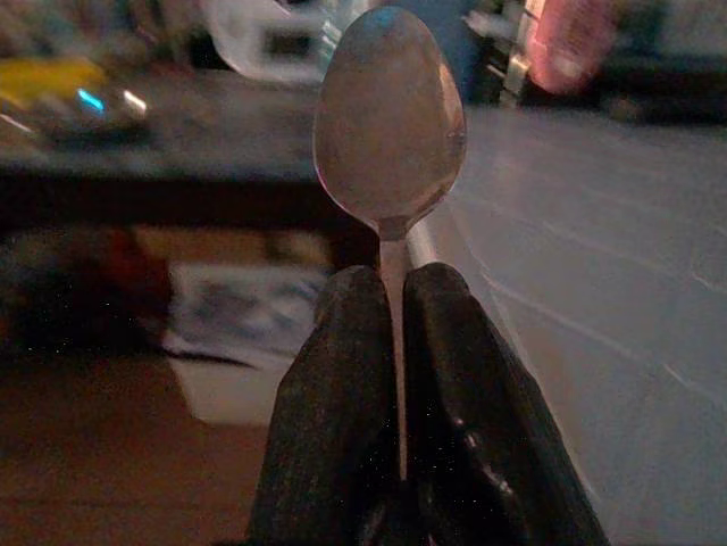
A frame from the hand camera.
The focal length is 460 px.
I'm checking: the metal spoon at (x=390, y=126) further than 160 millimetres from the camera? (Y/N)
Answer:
N
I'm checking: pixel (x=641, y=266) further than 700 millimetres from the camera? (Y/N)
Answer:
N
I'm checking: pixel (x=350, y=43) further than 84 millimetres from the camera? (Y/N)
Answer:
Y
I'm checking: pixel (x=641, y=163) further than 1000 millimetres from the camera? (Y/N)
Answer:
N
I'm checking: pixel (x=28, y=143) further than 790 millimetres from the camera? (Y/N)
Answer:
N
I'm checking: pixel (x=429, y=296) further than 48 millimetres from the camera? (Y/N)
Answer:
Y
